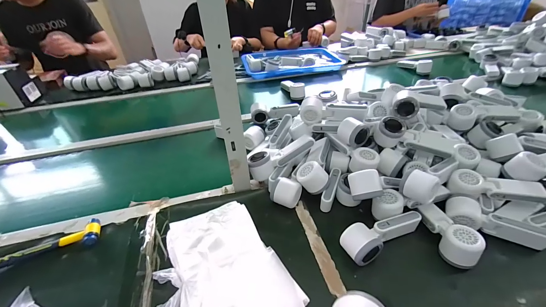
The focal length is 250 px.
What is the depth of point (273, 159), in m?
0.578
